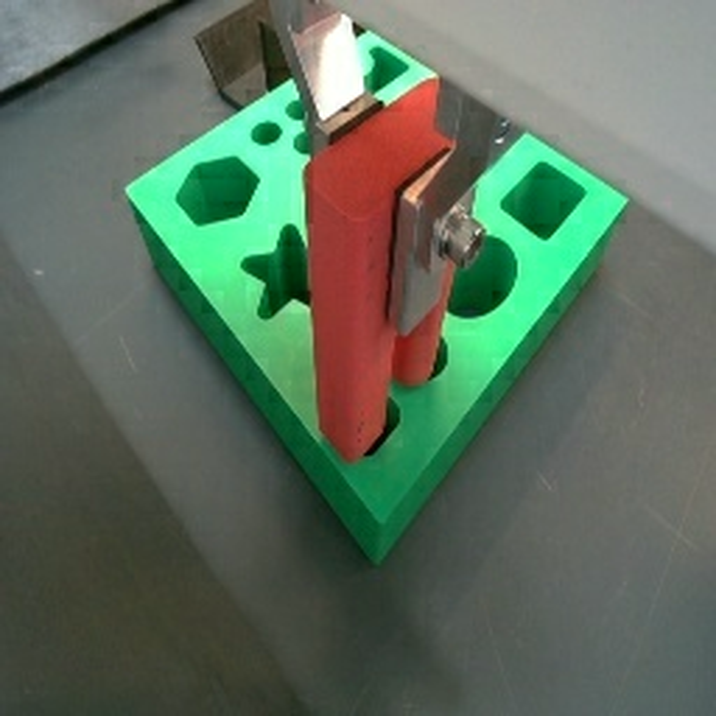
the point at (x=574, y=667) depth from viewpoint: 0.204 m.
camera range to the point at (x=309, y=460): 0.224 m.
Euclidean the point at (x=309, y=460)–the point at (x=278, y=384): 0.034 m.
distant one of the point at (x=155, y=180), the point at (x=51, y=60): The point at (x=51, y=60).
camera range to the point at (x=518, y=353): 0.234 m.
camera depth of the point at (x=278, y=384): 0.214 m.
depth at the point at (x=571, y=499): 0.240 m.
